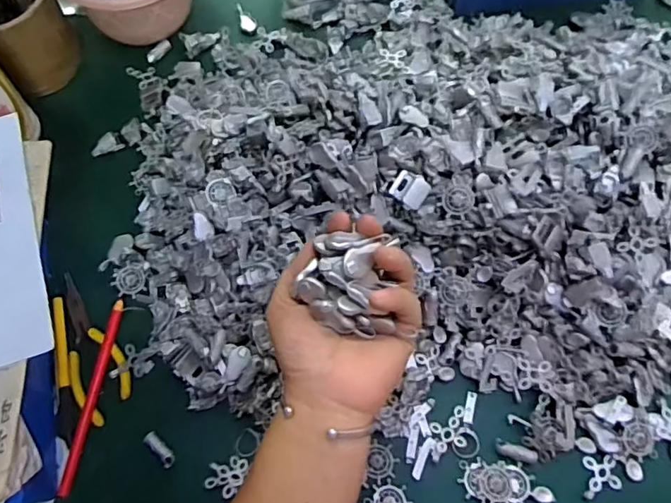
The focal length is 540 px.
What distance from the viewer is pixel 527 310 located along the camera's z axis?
1.511 ft

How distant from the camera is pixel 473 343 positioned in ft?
1.526

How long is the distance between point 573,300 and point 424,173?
0.159 m

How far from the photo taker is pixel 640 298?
1.506 feet

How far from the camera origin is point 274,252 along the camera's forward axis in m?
0.440

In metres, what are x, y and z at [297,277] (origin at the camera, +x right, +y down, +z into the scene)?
(-0.024, 0.016, 0.334)

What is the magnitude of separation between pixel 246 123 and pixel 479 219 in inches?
8.47

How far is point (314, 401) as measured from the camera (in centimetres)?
31.1

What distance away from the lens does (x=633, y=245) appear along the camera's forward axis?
0.466 metres

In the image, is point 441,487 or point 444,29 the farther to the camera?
point 444,29

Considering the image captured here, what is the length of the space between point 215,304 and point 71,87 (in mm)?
312

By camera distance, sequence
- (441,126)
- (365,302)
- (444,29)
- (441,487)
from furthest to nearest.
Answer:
1. (444,29)
2. (441,126)
3. (441,487)
4. (365,302)

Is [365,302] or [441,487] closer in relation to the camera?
[365,302]

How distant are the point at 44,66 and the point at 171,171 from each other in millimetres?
191

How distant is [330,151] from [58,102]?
0.318 meters

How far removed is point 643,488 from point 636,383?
79 mm

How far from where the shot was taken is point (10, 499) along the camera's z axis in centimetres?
33.0

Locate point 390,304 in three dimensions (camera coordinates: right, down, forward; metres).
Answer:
(0.031, 0.031, 0.314)

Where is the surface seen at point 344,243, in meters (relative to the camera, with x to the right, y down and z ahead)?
(0.005, -0.005, 0.326)

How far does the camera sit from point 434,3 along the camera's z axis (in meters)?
0.610

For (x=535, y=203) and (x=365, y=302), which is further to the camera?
(x=535, y=203)

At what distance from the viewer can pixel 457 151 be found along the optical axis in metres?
0.456

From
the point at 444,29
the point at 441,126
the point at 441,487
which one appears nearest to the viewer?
the point at 441,487
